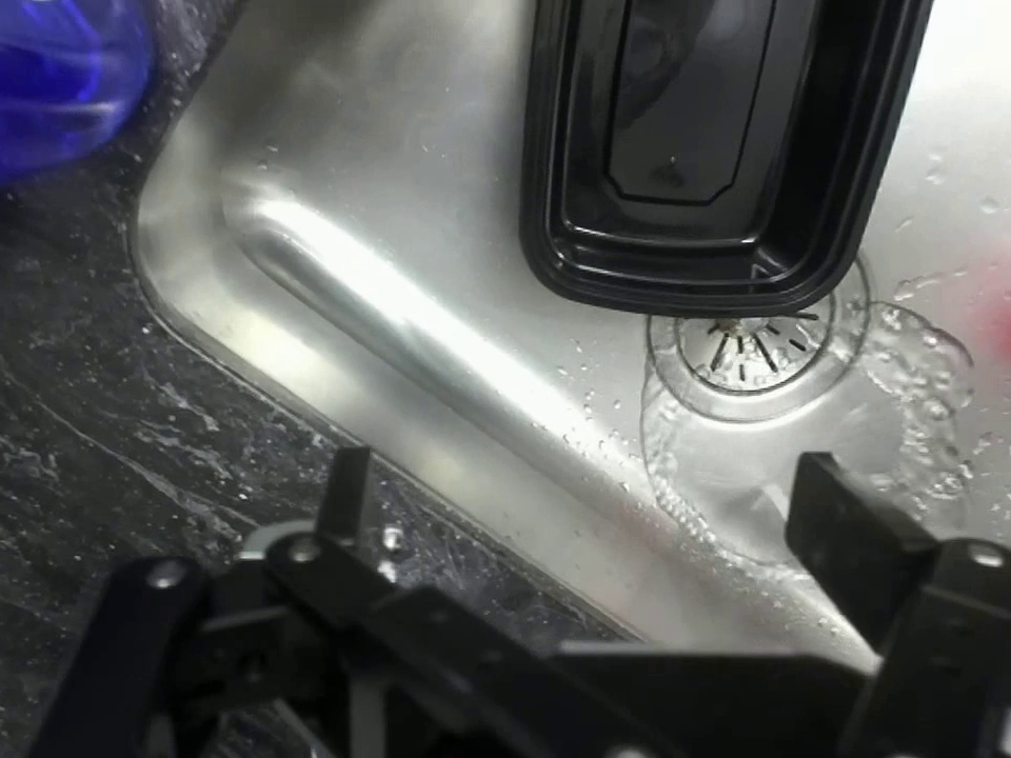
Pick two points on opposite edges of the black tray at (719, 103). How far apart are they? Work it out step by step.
Real size ≈ 15.1 cm
Opposite edges: (524, 158), (886, 158)
Size in pixels = 886 - 524 = 362 px
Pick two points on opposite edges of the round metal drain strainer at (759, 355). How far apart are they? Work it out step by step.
Real size ≈ 10.8 cm
Opposite edges: (662, 381), (866, 327)
Size in pixels = √((866 - 662)² + (381 - 327)²) = 211 px
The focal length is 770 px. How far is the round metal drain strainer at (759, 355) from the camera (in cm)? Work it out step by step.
Depth = focal length × real size / size in pixels = 770 × 10.8 / 211 = 39.4 cm
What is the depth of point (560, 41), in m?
0.315
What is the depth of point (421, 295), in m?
0.389
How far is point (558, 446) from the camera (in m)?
0.415
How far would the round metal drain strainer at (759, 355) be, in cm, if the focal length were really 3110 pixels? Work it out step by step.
Depth = focal length × real size / size in pixels = 3110 × 10.8 / 211 = 159.2 cm
